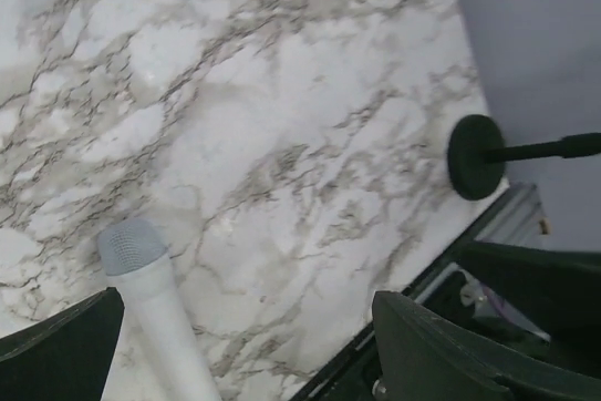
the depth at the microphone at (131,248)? 29.8 cm
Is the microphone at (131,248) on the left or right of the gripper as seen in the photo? left
